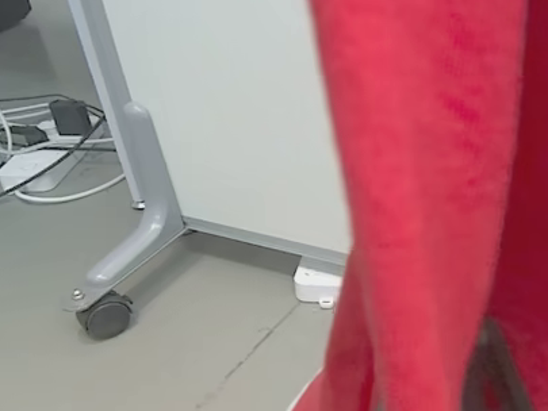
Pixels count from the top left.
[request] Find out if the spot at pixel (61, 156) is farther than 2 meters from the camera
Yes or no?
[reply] No
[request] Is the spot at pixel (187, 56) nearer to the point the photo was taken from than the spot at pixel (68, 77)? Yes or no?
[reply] Yes
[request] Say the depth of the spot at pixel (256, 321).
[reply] 0.880 meters
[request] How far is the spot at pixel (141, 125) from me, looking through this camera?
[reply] 0.913 meters
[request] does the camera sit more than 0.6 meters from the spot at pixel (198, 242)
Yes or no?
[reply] Yes
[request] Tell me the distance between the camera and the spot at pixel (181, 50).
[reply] 0.822 meters
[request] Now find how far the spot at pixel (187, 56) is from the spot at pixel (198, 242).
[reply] 0.322 meters
